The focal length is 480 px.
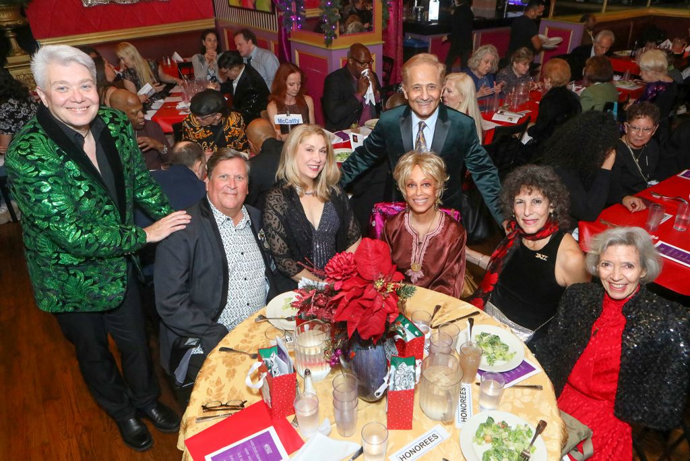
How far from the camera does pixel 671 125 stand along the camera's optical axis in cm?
564

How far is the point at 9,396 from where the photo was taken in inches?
118

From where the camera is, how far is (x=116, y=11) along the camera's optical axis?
798cm

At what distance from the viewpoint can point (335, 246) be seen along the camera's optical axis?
2783 millimetres

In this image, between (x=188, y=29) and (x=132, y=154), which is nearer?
(x=132, y=154)

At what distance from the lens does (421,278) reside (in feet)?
8.51

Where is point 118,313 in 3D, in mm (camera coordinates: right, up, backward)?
(-1083, -396, -2279)

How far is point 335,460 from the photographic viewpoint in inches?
56.8

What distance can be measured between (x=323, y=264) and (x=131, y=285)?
1.02m

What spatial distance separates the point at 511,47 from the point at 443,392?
24.4 feet

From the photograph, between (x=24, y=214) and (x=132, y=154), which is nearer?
(x=24, y=214)

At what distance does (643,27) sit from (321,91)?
7.60 meters

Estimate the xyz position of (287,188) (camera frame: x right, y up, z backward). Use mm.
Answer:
(-318, 230, -2633)

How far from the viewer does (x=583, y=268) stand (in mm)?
2201

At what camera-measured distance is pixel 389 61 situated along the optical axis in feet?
22.2

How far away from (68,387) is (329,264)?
2563 millimetres

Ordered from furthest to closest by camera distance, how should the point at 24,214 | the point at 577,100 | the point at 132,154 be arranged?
the point at 577,100
the point at 132,154
the point at 24,214

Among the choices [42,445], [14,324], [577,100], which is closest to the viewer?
[42,445]

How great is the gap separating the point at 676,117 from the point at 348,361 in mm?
7652

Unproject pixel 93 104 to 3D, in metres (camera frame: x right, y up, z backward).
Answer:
(-1.01, 0.50, -1.92)

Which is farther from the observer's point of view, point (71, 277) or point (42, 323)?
point (42, 323)

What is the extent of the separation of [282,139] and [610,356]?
3110 millimetres

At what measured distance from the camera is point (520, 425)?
1.51m
